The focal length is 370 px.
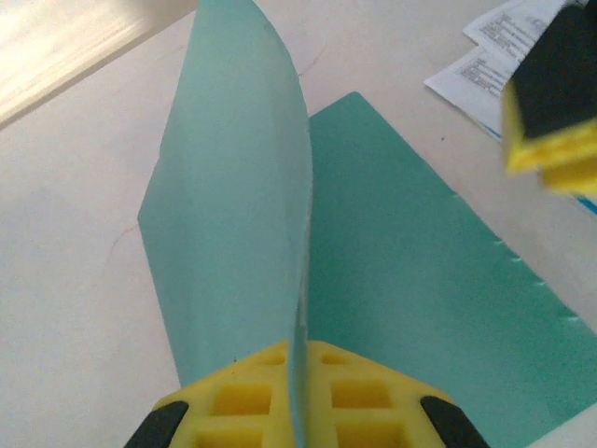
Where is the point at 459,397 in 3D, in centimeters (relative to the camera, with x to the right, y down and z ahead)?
(10.2, 11.0, 23.1)

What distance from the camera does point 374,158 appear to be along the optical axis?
32.3 cm

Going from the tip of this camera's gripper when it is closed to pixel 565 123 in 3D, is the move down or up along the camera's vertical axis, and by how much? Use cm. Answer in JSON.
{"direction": "up", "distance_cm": 7.0}

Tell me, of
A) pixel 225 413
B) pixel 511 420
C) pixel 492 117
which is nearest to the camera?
pixel 225 413

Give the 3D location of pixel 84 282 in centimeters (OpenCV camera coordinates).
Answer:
(-21.1, 5.8, 35.7)

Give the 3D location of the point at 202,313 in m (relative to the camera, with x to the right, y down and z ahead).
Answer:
(-0.078, 0.073, 0.299)

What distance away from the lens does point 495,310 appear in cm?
24.7

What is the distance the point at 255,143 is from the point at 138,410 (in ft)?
0.83

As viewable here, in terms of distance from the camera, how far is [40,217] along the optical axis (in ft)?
1.37

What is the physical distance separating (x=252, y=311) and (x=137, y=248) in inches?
5.73

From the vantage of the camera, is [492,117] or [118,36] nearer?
[492,117]

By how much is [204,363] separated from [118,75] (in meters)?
0.42

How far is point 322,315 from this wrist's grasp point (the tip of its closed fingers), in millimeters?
187

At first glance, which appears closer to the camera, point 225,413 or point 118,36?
point 225,413

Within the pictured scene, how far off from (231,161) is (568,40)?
281mm

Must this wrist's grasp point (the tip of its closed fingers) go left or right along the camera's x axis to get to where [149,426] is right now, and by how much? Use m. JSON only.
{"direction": "left", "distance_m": 0.025}

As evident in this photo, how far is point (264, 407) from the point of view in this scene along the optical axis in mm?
71

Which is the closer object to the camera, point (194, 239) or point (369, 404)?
point (369, 404)

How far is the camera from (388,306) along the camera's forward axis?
0.27 m

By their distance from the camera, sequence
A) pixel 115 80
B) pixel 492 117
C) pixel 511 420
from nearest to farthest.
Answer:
pixel 511 420, pixel 492 117, pixel 115 80

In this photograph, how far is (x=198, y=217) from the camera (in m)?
0.34

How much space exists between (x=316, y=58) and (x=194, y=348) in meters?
0.32

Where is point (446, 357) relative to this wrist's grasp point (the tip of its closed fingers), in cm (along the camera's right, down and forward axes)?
(9.7, 5.5, 14.9)

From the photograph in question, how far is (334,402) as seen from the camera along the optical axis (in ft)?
0.23

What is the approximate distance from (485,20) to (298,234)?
285mm

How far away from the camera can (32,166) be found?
466 millimetres

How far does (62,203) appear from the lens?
1.373 ft
